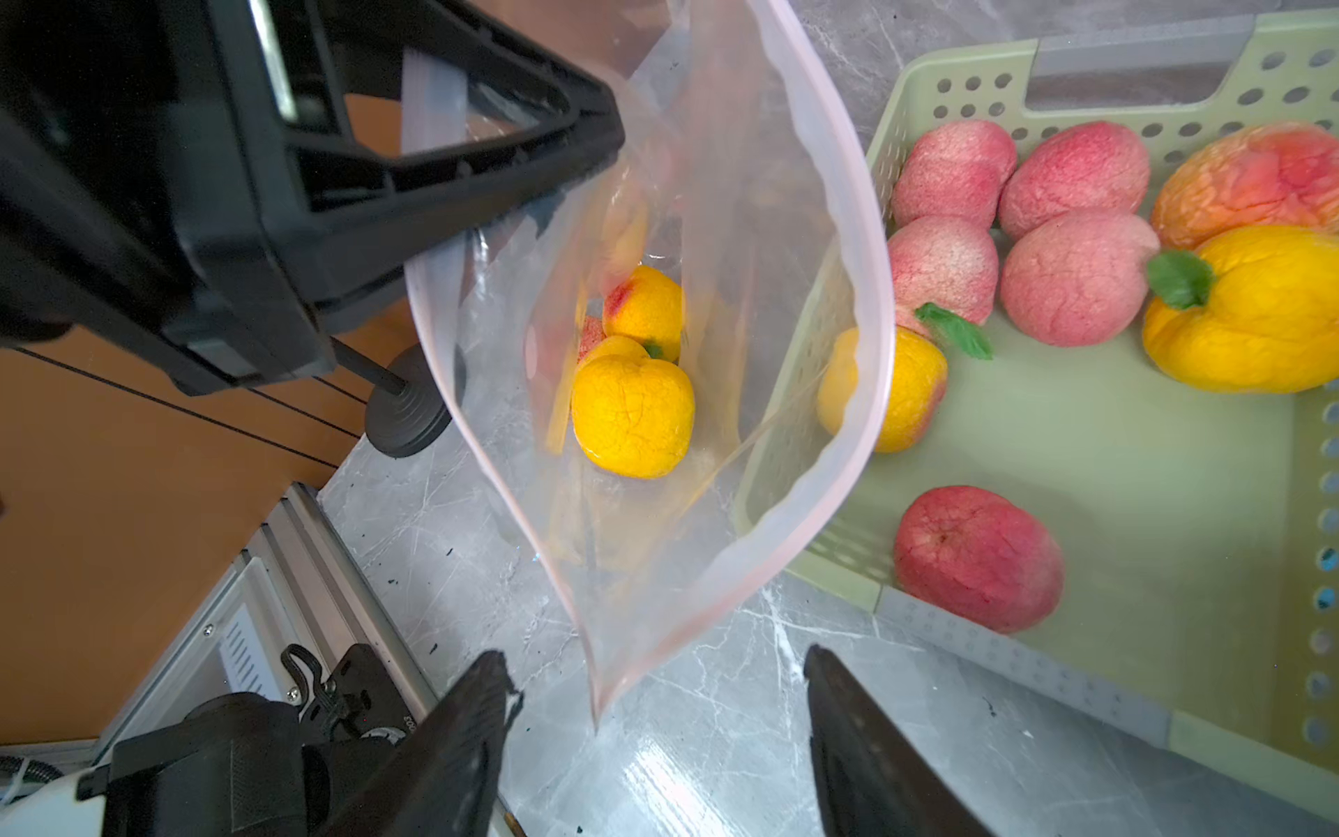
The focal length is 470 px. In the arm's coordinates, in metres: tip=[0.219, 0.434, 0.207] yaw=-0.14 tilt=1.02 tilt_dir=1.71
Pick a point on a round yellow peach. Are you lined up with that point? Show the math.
Round yellow peach: at (632, 417)
Where the gripper would land if lowered vertically: (801, 684)
Gap right in the picture ~ -0.051 m
Gap up in the picture ~ 0.106 m
Picture right, in the arm's axes = (cos(yaw), sin(yaw)) = (cos(-0.14), sin(-0.14)) = (0.990, -0.140)
Picture up, in the arm's axes = (-sin(yaw), cos(yaw)) = (0.140, 0.990)
Move = gap right * picture right + gap up * picture up = -0.051 * (0.990, -0.140) + 0.106 * (0.140, 0.990) = (-0.036, 0.112) m
Target = tip + move = (0.219, 0.434) + (-0.036, 0.112) = (0.183, 0.546) m
Distance to move = sqrt((-0.036)**2 + 0.112**2) = 0.118 m
Lined up (within 0.02 m)? 0.118 >= 0.02, so no
